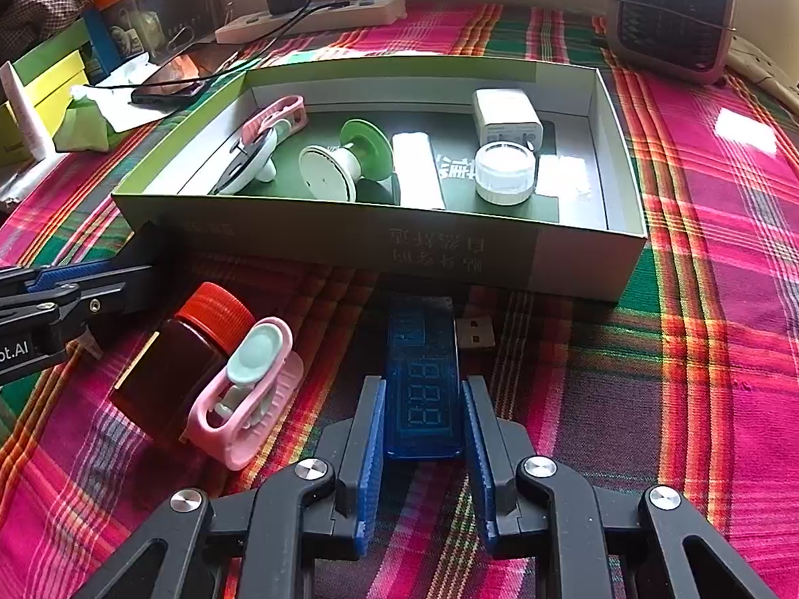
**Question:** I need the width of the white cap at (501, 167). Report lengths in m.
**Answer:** 0.027

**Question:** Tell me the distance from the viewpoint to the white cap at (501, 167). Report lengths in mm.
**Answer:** 175

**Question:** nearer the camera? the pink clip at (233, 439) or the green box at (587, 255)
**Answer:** pink clip

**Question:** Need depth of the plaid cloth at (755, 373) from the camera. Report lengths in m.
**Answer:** 0.119

